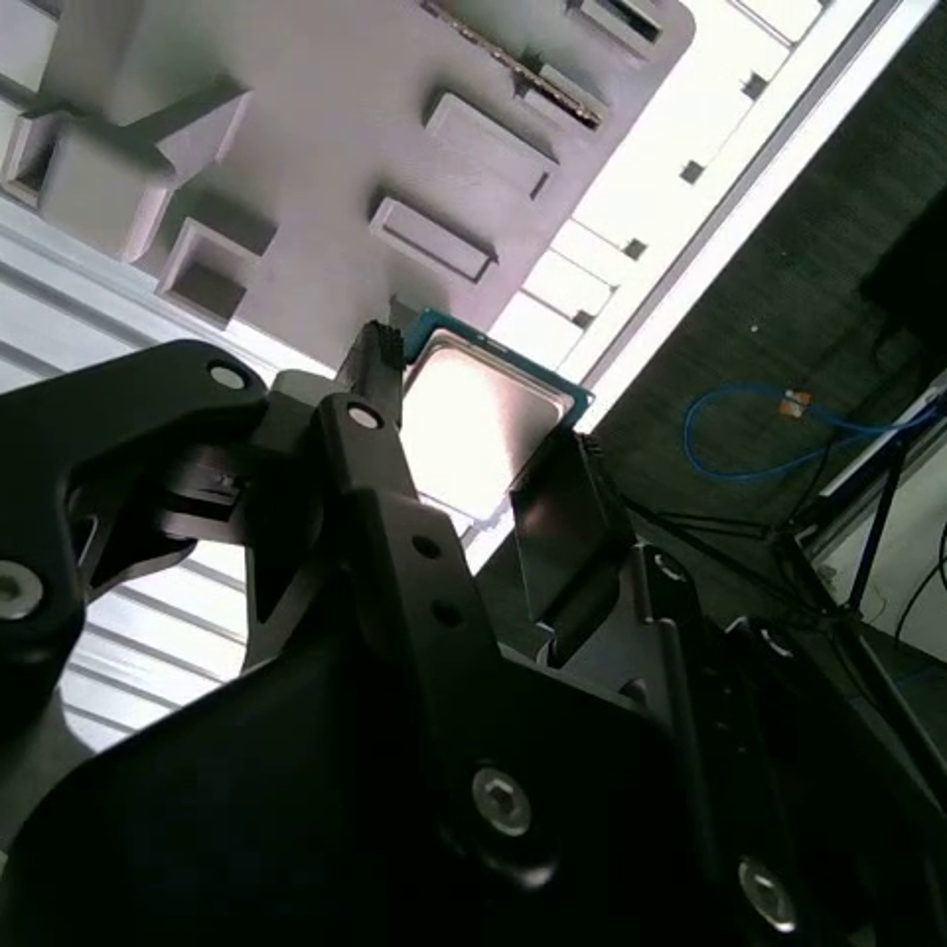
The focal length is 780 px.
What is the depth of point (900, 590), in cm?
138.4
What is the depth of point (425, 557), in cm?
8.8
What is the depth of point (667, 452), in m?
1.403
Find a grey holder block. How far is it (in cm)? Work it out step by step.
Position in the image: (399, 225)
Endpoints: (375, 211), (483, 276)
Size in pixels = sqrt((483 - 375)**2 + (276 - 211)**2) = 126 px
True size ~ 5.5 cm
Distance = focal length * true size / size in pixels = 780 * 5.5 / 126 = 34.0 cm
